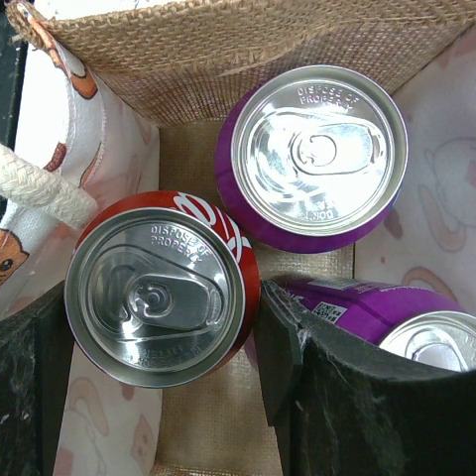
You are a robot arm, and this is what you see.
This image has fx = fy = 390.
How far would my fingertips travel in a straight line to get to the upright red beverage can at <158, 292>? 3.6 cm.
